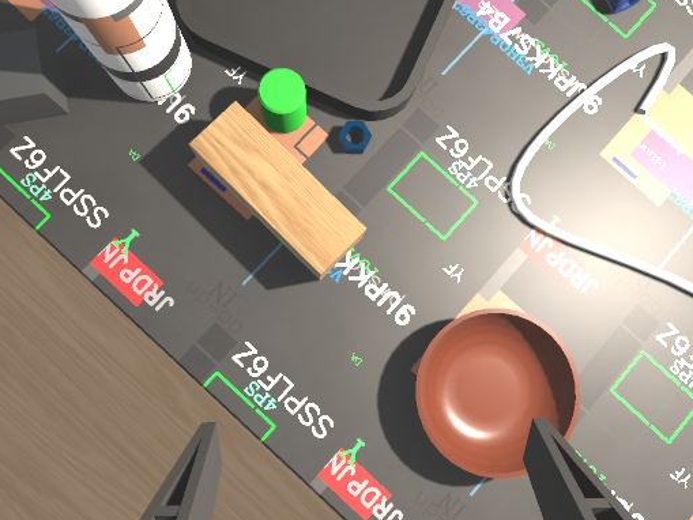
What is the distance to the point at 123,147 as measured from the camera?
0.363 metres

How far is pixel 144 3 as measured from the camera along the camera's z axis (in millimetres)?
280

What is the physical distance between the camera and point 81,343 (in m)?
0.925

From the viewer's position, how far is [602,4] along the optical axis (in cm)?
39.6

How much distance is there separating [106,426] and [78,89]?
2.329 ft

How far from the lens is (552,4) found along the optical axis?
0.394 meters

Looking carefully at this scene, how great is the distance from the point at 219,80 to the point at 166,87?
37 mm

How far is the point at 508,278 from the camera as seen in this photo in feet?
1.198

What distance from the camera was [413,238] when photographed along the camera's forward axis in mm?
365

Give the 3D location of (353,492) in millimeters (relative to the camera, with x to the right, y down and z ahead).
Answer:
(4, 148, 341)

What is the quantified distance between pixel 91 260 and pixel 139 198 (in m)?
0.051

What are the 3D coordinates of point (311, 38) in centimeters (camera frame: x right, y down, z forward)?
(-2.4, -15.2, 37.7)

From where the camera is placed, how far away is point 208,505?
118mm

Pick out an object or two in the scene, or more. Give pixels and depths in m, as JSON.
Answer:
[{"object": "block", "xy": [278, 189], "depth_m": 0.328}, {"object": "nut", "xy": [354, 128], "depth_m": 0.368}, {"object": "bowl", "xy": [494, 390], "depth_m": 0.351}, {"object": "cylinder", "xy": [282, 100], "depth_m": 0.336}, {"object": "can", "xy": [115, 14], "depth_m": 0.270}]
